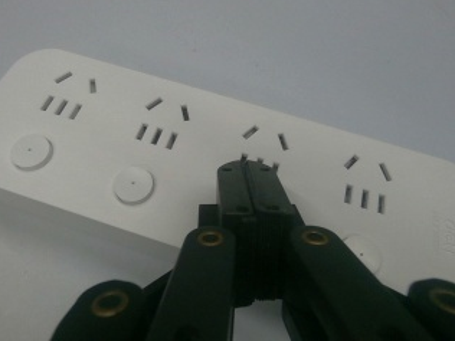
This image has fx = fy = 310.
Input: To pan the camera from the round button at pixel (32, 150) toward the power strip, which way should it turn, right or left?
Output: right
Input: When the power strip is spotted after the round button at pixel (32, 150) during a straight side-to-side glance across the photo, toward which side, left or right, is the glance moving?
Output: right
